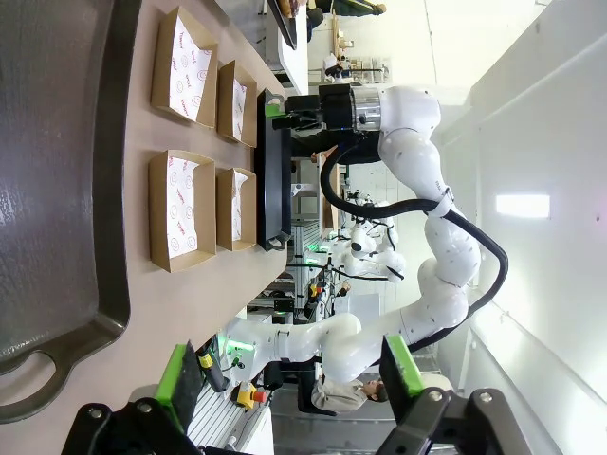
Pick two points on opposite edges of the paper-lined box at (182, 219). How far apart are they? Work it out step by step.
True size ≈ 15.9 cm
Endpoints: (182, 151), (182, 269)
Size in pixels = 269 - 151 = 118 px
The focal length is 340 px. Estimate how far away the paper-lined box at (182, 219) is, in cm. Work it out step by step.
Depth = focal length * true size / size in pixels = 340 * 15.9 / 118 = 45.8 cm
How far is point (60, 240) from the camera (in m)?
0.247
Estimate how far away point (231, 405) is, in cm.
101.8
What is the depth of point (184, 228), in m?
0.475
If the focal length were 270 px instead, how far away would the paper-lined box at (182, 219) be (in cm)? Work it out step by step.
Depth = focal length * true size / size in pixels = 270 * 15.9 / 118 = 36.4 cm
